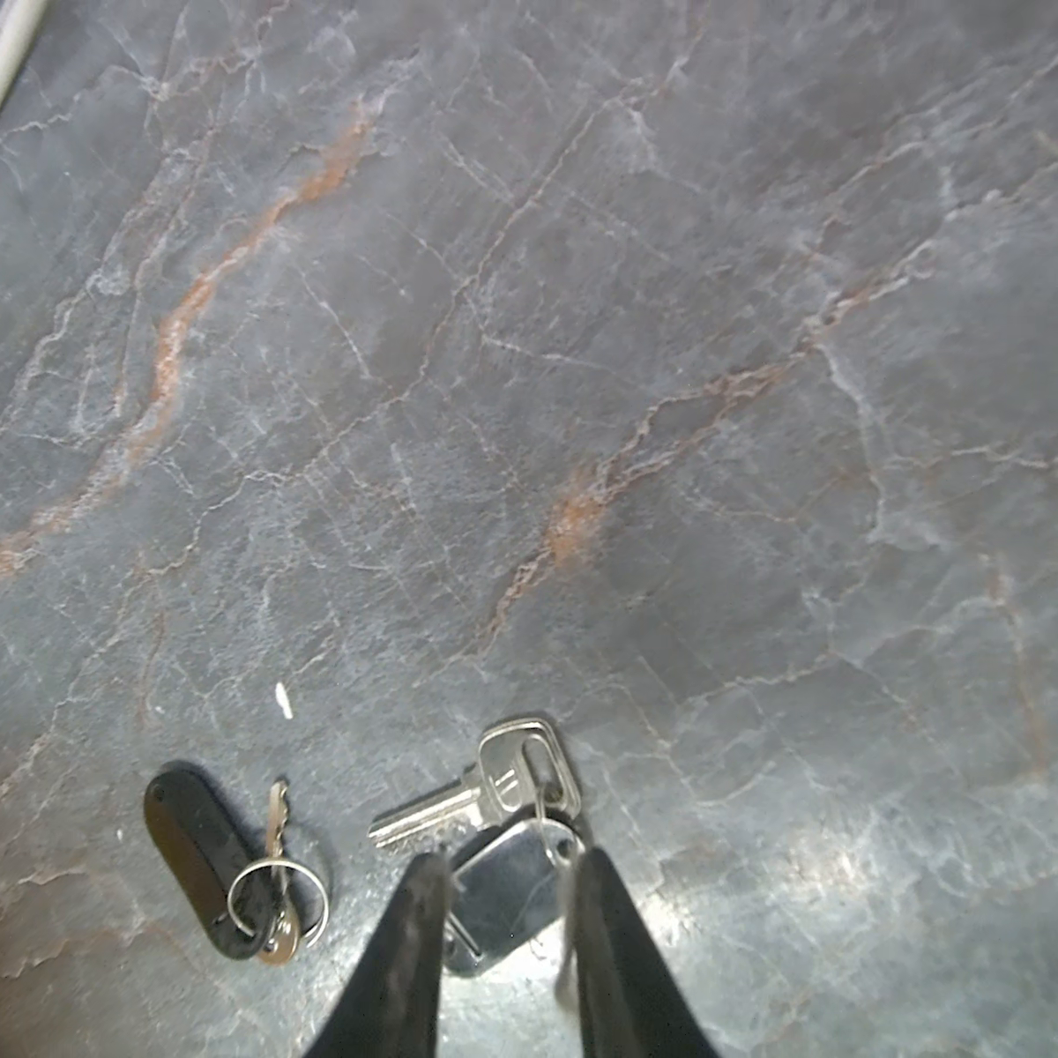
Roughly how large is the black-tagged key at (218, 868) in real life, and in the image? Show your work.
Physical span ≈ 4.8 cm
Edge pixels: (163, 772), (262, 946)
Span in pixels = √((262 - 163)² + (946 - 772)²) = 200 px
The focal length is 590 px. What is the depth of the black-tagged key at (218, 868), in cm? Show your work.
Depth = focal length × physical span / span in pixels = 590 × 4.8 / 200 = 14.2 cm
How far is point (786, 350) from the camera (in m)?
0.125
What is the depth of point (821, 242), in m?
0.124
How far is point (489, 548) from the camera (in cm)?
14.0
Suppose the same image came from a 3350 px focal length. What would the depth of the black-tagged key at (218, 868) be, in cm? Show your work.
Depth = focal length × physical span / span in pixels = 3350 × 4.8 / 200 = 80.4 cm
